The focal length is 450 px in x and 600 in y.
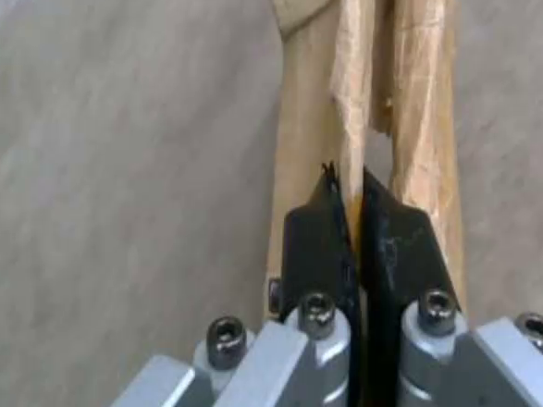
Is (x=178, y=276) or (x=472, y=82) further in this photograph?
(x=472, y=82)

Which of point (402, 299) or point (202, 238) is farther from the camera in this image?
point (202, 238)

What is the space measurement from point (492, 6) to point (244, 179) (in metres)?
0.23

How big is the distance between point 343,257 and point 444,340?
0.03 metres

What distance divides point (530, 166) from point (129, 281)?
0.794 feet

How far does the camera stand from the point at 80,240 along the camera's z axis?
199 millimetres

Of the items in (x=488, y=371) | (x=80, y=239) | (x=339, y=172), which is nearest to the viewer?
(x=488, y=371)

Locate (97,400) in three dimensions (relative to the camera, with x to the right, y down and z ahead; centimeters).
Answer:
(-6.7, 5.7, 17.9)

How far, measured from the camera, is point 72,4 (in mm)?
243

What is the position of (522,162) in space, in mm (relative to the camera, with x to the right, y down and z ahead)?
(160, -20, 273)

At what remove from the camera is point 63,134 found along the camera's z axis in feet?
0.71

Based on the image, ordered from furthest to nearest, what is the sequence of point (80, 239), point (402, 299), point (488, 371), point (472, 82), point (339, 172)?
point (472, 82) > point (80, 239) > point (339, 172) > point (402, 299) > point (488, 371)

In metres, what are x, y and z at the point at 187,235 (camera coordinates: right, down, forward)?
(-0.038, 0.011, 0.210)

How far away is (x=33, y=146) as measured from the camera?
21.0 cm

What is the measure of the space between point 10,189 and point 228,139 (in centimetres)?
9.8

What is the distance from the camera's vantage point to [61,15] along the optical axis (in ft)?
0.78

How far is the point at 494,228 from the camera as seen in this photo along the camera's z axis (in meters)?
0.25

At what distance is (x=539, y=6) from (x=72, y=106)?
0.34 metres

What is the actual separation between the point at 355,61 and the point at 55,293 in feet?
0.46

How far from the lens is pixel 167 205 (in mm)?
213

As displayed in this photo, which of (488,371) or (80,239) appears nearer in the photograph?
(488,371)

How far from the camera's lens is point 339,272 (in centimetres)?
9.9

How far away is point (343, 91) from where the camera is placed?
126 millimetres
